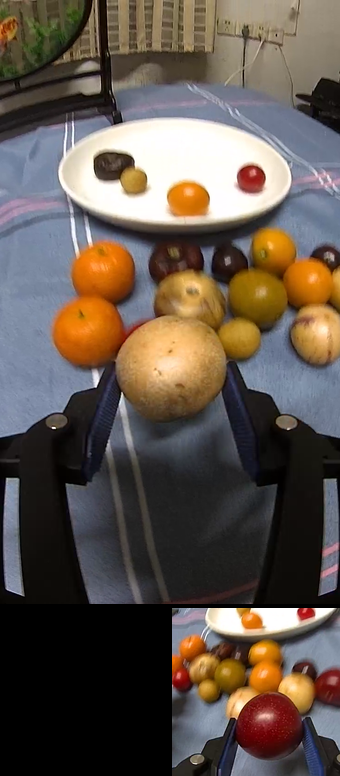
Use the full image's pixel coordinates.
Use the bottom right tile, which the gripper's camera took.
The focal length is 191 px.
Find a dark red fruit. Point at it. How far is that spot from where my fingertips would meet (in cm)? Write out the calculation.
Where the fingertips would meet: pixel (273, 727), depth ≈ 12.9 cm
Dark red fruit: pixel (269, 724), depth ≈ 9.4 cm
Forward = object depth - fingertip depth = 9.4 - 12.9 = -3.5 cm
Right of the fingertips ≈ -0.2 cm
Down from the fingertips ≈ -1.2 cm
Total distance = √(forward² + right² + down²) = √((-3.5)² + (-0.2)² + (-1.2)²) = 3.7 cm
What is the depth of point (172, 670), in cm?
24.7
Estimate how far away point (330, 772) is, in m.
0.068
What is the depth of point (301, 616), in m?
0.287
